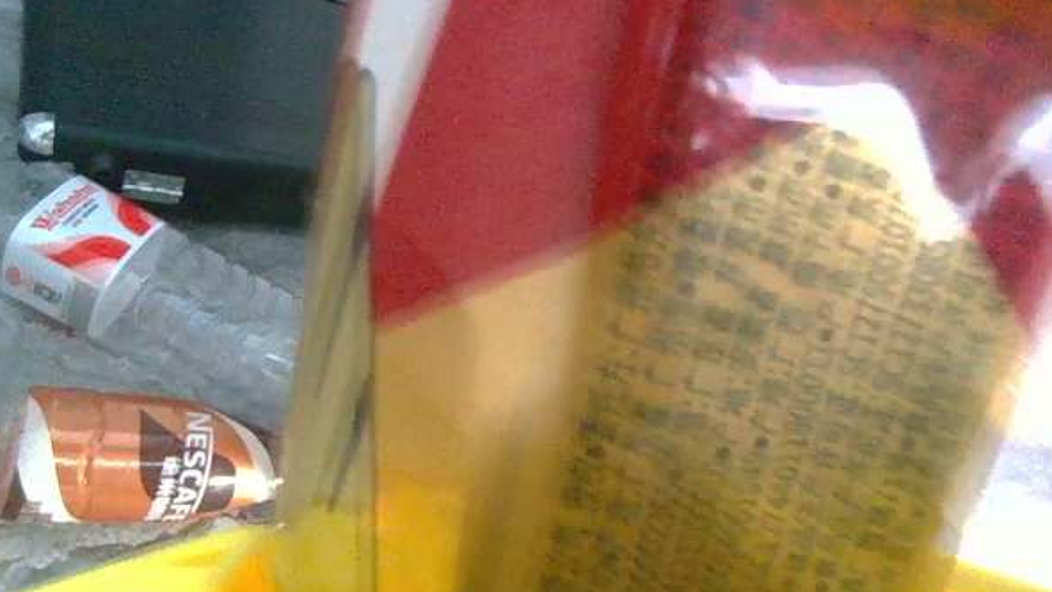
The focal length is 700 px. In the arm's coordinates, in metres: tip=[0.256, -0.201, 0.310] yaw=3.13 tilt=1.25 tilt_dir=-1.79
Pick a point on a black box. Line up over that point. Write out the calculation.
Black box: at (182, 68)
Going straight down, the gripper lands at: (521, 562)
Error right in the image ≈ -0.115 m
Error up in the image ≈ 0.356 m
Image right, in the arm's axes = (cos(yaw), sin(yaw)) = (cos(3.13), sin(3.13)) = (-1.000, 0.012)
Image up, in the arm's axes = (-sin(yaw), cos(yaw)) = (-0.012, -1.000)
Move = error right × image right + error up × image up = -0.115 × (-1.000, 0.012) + 0.356 × (-0.012, -1.000) = (0.111, -0.357) m
New position = tip + move = (0.256, -0.201) + (0.111, -0.357) = (0.367, -0.558) m
Length of the move = √(0.111² + (-0.357)²) = 0.374 m
Lined up before the move (within 0.02 m)? 0.374 ≥ 0.02, so no
